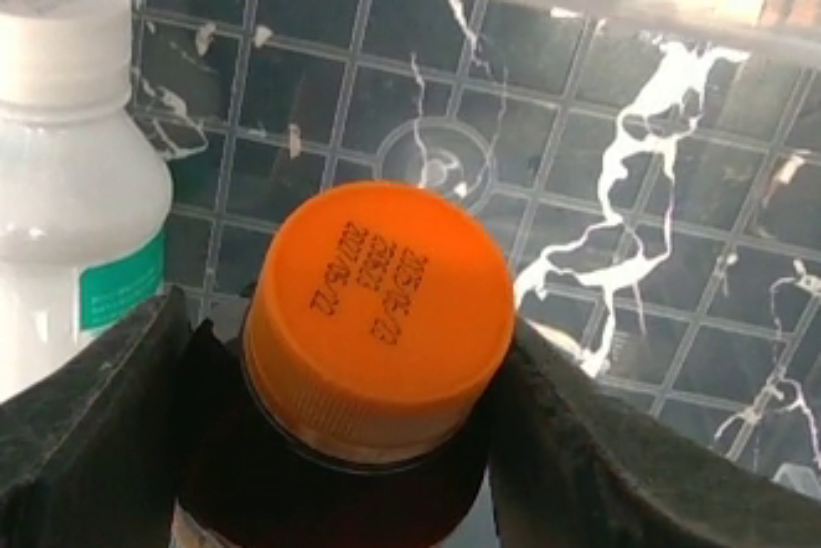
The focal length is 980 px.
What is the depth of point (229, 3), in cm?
19.4
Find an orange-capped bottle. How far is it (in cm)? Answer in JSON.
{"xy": [341, 427], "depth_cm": 10.7}
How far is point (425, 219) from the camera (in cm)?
11.3
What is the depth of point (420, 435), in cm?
10.9
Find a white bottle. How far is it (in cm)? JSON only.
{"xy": [48, 197], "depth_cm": 17.5}
